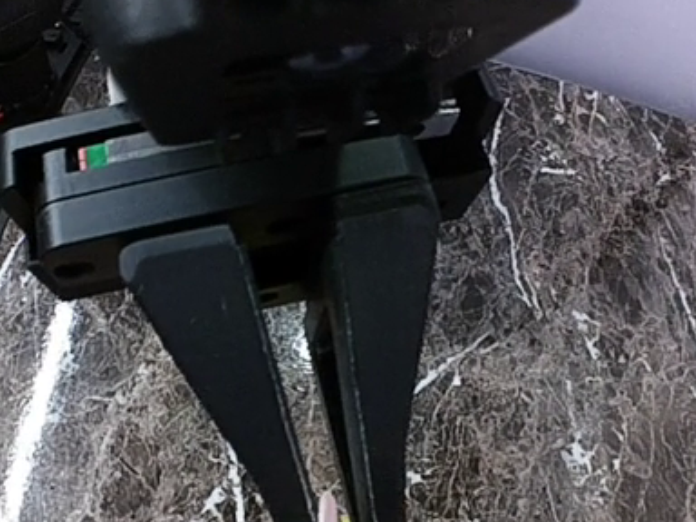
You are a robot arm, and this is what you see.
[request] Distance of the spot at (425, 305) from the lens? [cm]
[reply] The image puts the spot at (425, 305) at a depth of 10.7 centimetres.
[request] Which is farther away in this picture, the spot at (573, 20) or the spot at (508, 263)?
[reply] Depth comparison of the spot at (573, 20) and the spot at (508, 263): the farther is the spot at (573, 20).
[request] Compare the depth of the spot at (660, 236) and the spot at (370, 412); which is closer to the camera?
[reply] Of the spot at (660, 236) and the spot at (370, 412), the shallower in depth is the spot at (370, 412).
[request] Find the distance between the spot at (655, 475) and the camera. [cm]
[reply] The spot at (655, 475) appears at a camera distance of 43.1 centimetres.
